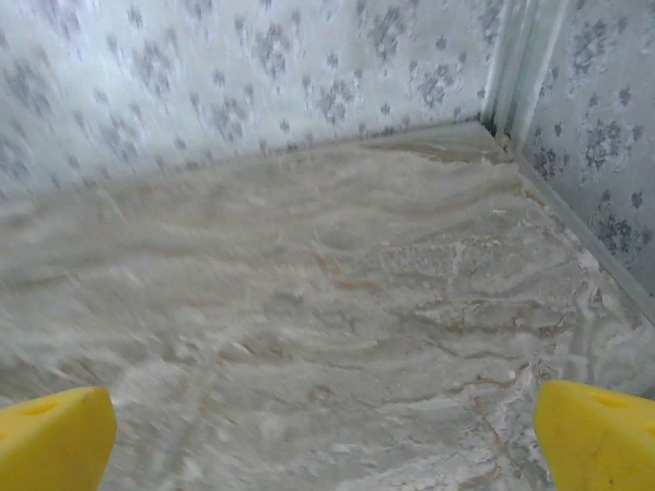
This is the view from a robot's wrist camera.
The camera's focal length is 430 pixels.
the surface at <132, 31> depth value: 14.7 inches
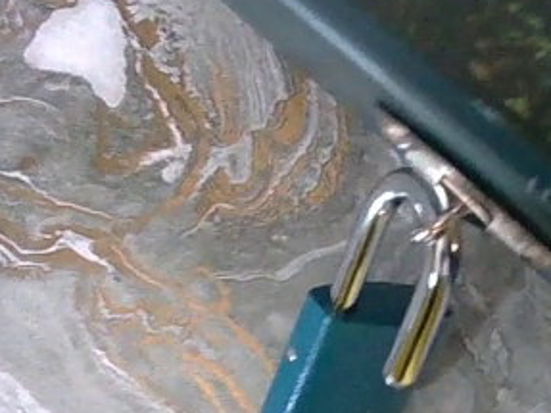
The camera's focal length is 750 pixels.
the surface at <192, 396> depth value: 5.3 inches
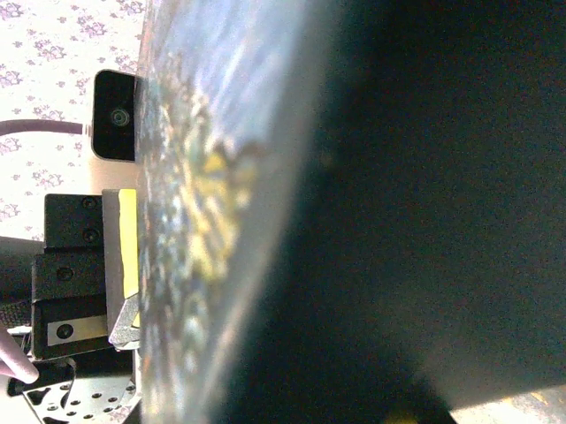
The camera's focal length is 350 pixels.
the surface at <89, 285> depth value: 5.7 inches
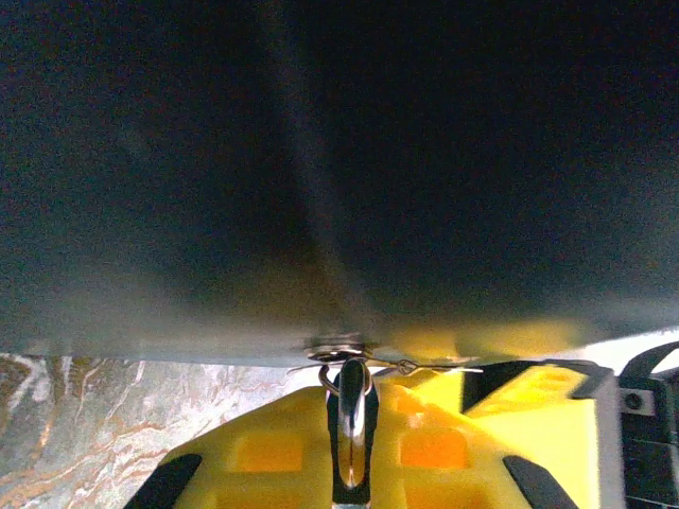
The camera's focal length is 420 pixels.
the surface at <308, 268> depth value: 2.3 inches
